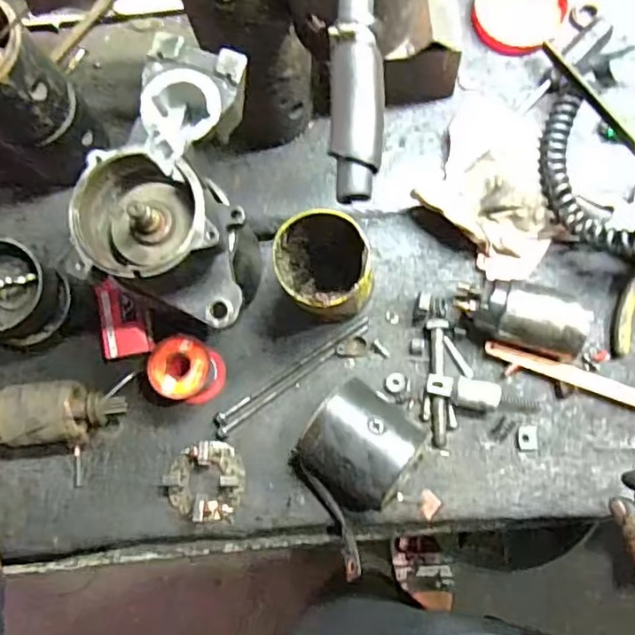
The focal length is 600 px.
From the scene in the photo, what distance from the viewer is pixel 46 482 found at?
0.540m

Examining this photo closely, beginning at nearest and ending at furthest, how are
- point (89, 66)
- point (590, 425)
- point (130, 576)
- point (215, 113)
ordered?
point (215, 113), point (590, 425), point (89, 66), point (130, 576)

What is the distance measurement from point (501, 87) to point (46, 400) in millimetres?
499

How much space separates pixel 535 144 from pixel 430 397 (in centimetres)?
25.6

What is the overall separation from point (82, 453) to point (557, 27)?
1.955 feet

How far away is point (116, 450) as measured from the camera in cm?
54.7

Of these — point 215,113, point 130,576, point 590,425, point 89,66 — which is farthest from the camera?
point 130,576

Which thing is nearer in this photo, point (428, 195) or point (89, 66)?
point (428, 195)

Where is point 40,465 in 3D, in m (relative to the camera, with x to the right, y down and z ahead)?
(-0.248, 0.133, 0.550)

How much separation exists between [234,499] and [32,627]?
0.846m

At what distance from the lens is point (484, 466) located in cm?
51.2

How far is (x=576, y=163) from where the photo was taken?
0.557 m

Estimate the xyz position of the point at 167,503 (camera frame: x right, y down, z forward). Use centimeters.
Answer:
(-13.0, 16.3, 52.8)

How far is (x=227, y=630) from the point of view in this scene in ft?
3.794

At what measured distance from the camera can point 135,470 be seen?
543 mm

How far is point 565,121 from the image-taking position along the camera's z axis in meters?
0.544

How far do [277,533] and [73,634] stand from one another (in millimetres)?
835

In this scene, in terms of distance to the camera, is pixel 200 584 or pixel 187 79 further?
pixel 200 584

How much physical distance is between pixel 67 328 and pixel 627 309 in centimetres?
49.9

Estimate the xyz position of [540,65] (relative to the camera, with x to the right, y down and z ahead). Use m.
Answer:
(0.218, -0.245, 0.575)

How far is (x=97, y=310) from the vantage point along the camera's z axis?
1.826 feet

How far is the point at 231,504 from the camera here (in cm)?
52.4

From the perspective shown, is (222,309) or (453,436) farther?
(453,436)
